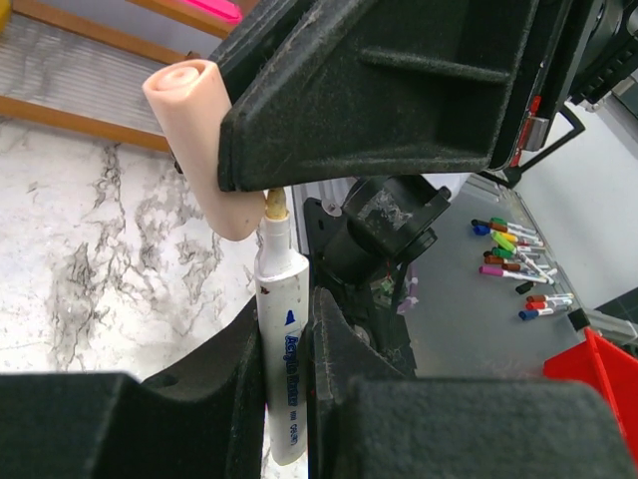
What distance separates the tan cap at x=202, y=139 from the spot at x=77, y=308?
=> About 0.302 meters apart.
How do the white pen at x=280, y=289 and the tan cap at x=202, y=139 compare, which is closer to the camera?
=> The tan cap is closer.
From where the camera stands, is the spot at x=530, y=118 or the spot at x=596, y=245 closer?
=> Pretty sure it's the spot at x=530, y=118.
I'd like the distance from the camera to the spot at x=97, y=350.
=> Estimated at 0.304 meters.
